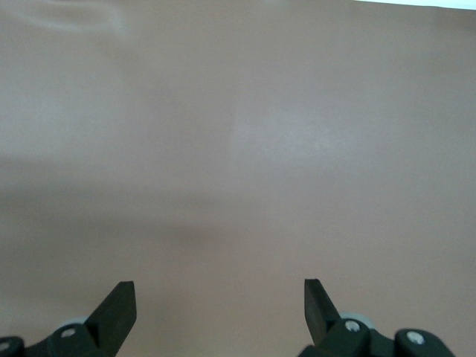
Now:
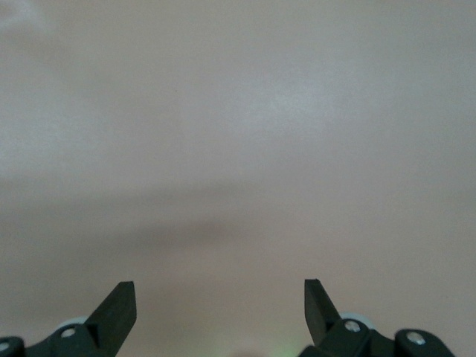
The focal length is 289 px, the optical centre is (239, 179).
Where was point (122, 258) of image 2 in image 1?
[146, 259]
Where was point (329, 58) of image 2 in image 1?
[377, 114]
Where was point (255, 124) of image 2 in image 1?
[298, 159]
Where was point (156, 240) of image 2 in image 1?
[182, 248]
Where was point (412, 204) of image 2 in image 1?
[429, 262]
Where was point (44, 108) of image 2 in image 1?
[106, 105]
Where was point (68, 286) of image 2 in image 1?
[87, 275]
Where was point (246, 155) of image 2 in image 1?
[284, 186]
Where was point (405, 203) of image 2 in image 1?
[422, 260]
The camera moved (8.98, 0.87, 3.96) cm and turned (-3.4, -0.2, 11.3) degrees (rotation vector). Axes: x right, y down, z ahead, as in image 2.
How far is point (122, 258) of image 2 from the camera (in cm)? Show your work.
Match in image 1: (146, 259)
Lens distortion: small
Without the rotation = (146, 259) rotated by (3.4, 0.2, -11.3) degrees = (164, 257)
Parallax in x = 164 - 122 = 42 px
Pixels from centre = 164 - 239 = -75 px
Depth = (focal length * move right - pixels from centre * move ahead) / parallax = (289 * 8.98 - (-75) * 3.96) / 42 = (2595.22 - (-297)) / 42 = 2892.22 / 42 = 68.9 cm
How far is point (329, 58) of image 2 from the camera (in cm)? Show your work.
Match in image 1: (377, 114)
Lens distortion: small
Without the rotation = (377, 114) rotated by (3.4, 0.2, -11.3) degrees = (363, 69)
Parallax in x = 363 - 329 = 34 px
Pixels from centre = 363 - 239 = 124 px
Depth = (focal length * move right - pixels from centre * move ahead) / parallax = (289 * 8.98 - 124 * 3.96) / 34 = (2595.22 - 491.04) / 34 = 2104.18 / 34 = 61.9 cm
